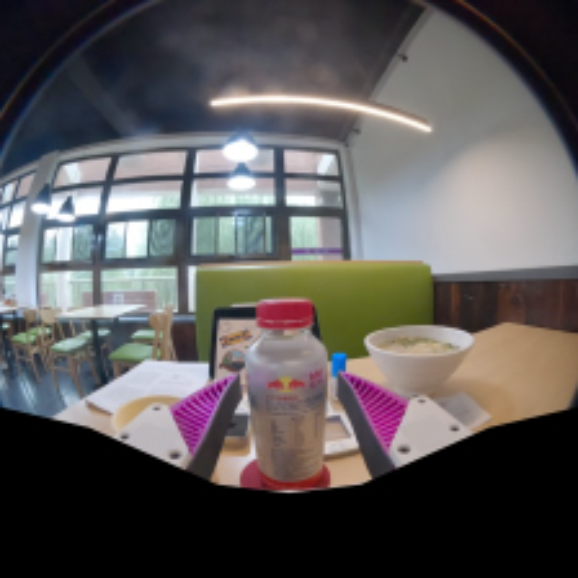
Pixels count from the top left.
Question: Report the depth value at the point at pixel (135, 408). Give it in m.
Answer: 0.16m

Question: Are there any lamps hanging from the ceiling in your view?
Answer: Yes, several hanging lamps.

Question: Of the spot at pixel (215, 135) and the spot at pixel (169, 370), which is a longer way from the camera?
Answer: The spot at pixel (215, 135)

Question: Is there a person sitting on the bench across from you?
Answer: No, nobody is sitting on the bench.

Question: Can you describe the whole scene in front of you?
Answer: I'm at a table in what looks like a café or restaurant, with my gripper fingers on either side of a bottle with a red cap. A bowl of food, some papers and a few other small items are on the table. Behind them are a green bench seat, large windows, hanging lamps and more tables and chairs.

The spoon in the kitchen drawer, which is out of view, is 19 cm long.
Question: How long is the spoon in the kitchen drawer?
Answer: The spoon in the kitchen drawer is 19 cm long.

